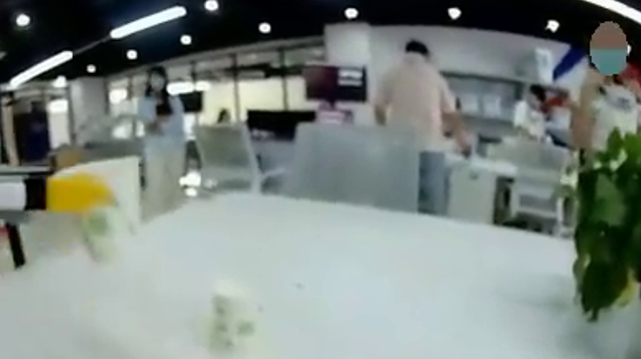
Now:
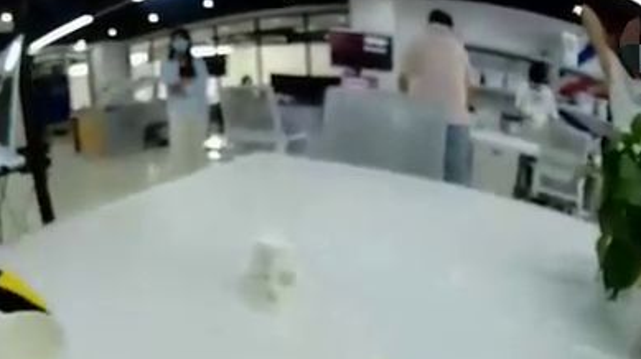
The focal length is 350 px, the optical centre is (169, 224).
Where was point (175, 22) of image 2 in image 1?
[153, 59]
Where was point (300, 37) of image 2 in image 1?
[277, 71]
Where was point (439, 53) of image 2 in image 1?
[414, 82]
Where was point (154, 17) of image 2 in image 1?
[132, 54]
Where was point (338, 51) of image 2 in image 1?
[314, 85]
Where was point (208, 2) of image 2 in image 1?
[186, 39]
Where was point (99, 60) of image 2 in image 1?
[79, 96]
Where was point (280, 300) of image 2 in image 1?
[243, 349]
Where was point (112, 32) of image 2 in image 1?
[91, 68]
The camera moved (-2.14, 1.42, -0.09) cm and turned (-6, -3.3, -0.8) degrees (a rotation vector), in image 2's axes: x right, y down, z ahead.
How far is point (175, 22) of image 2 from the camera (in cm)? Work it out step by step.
In image 1: (153, 59)
Lens distortion: too large to triangulate
Depth by eye: about 549.6 cm
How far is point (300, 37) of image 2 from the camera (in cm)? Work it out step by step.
In image 1: (277, 71)
Lens distortion: too large to triangulate
Depth by eye: about 496.2 cm
